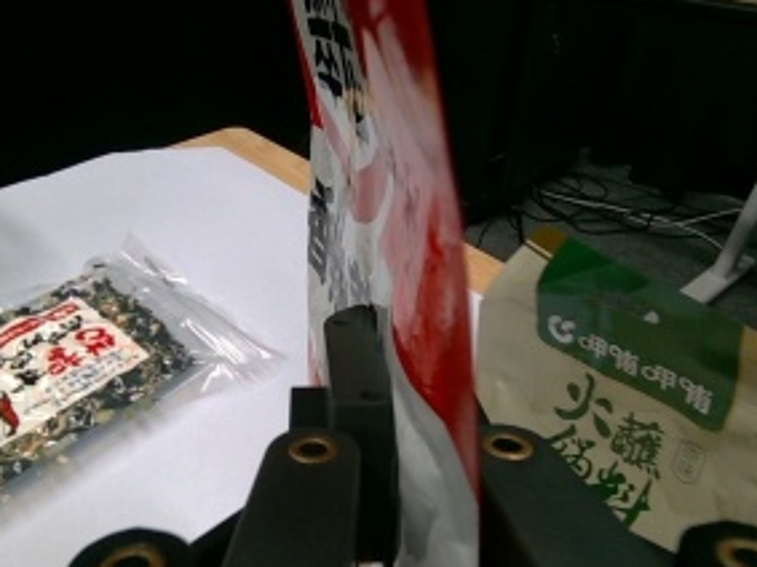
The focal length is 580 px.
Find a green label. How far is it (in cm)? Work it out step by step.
Pixel: (651, 338)
Edges: (538, 283), (734, 381)
Apparent size = √((734 − 538)² + (381 − 283)²) = 219 px
Real size ≈ 7.2 cm
Distance = focal length × real size ÷ apparent size = 580 × 7.2 ÷ 219 = 19.1 cm
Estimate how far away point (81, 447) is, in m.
0.342
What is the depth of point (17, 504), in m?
0.316
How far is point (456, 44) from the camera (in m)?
1.512
